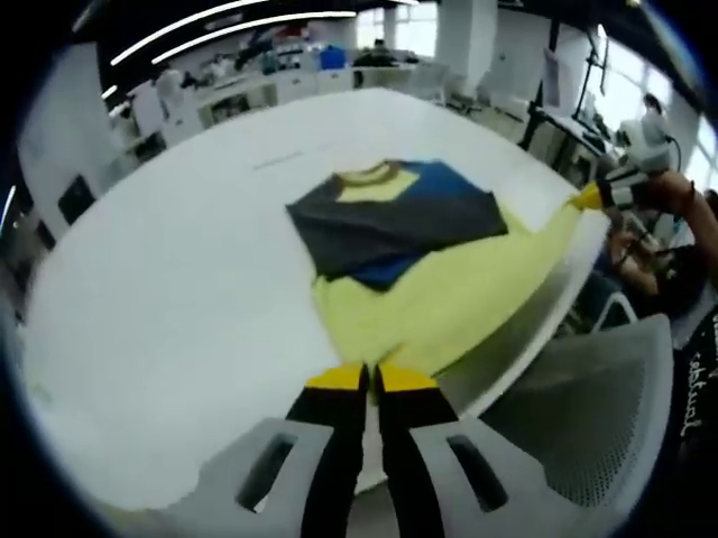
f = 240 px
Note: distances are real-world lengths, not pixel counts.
Question: How distant is the spot at pixel (246,408) from the spot at pixel (404,297)? Tell me briefly.
Answer: It comes to 8.4 inches.

Question: depth check: the spot at pixel (343,156) beyond the spot at pixel (246,408)?
Answer: Yes.

Question: Depth-wise, which is further back, the spot at pixel (350,144) or the spot at pixel (313,107)? Tell me briefly.
Answer: The spot at pixel (313,107) is the farther one.

